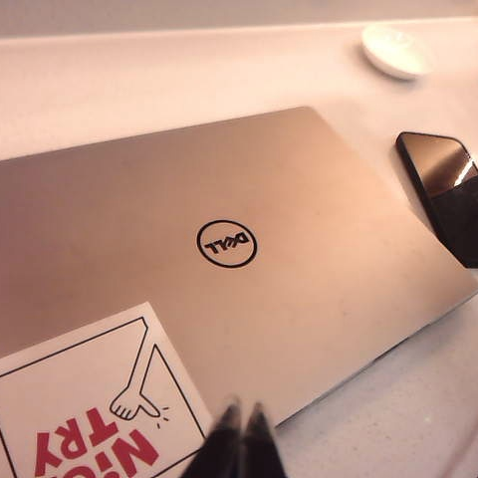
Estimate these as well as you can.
The gap from the gripper tips to the white sticker located at <81, 408> is around 6 inches.
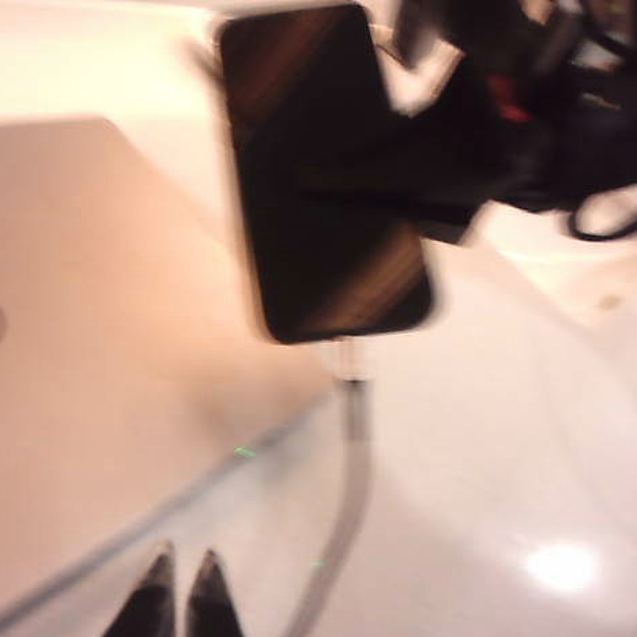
The gap from the gripper tips to the phone located at <323, 178> is around 8 inches.
